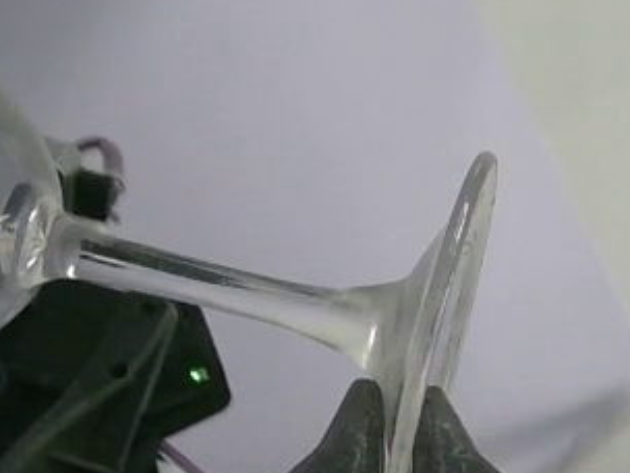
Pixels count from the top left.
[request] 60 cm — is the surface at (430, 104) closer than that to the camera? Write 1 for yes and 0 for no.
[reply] 0
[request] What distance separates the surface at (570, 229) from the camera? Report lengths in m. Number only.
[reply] 0.982
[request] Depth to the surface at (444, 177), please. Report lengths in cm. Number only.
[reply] 93.8
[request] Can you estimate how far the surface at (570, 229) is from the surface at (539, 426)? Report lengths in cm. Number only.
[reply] 25.2
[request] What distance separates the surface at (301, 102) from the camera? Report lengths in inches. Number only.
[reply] 35.4
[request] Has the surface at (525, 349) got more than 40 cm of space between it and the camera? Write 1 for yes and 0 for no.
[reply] 1
